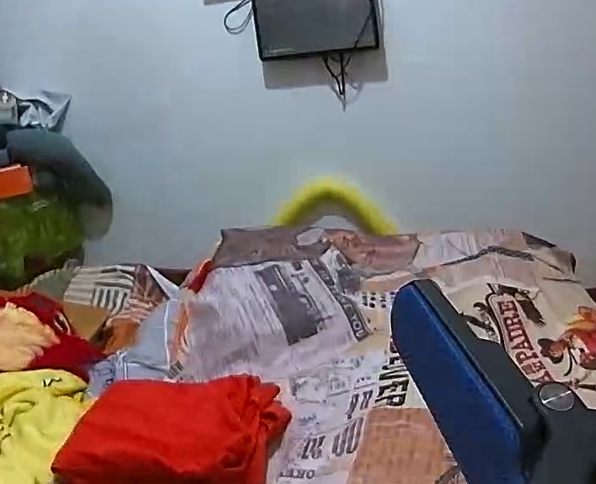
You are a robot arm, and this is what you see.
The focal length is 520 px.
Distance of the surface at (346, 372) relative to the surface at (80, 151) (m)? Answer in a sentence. The Euclidean distance from the surface at (80, 151) to the surface at (346, 372) measures 1.576 m.
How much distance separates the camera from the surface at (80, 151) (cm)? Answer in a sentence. From where the picture was taken, the surface at (80, 151) is about 188.8 cm away.
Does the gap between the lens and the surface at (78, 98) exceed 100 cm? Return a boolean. True
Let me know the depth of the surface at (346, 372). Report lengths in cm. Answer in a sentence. The distance between the lens and the surface at (346, 372) is 72.8 cm.
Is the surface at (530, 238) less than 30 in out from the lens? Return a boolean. False
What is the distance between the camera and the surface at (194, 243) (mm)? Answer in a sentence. From the viewpoint of this photo, the surface at (194, 243) is 1928 mm away.
